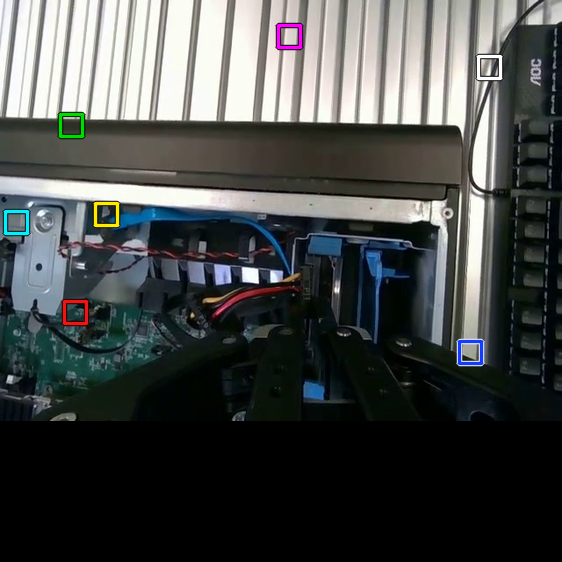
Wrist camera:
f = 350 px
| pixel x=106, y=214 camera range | 9 inches |
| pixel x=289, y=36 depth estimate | 14 inches |
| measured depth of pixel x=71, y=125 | 8 inches |
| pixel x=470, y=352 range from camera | 12 inches |
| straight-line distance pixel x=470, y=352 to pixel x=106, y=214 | 12 inches |
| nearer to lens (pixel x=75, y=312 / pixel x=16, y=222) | pixel x=16, y=222 |
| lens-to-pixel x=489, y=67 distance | 13 inches |
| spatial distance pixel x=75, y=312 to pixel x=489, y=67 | 19 inches |
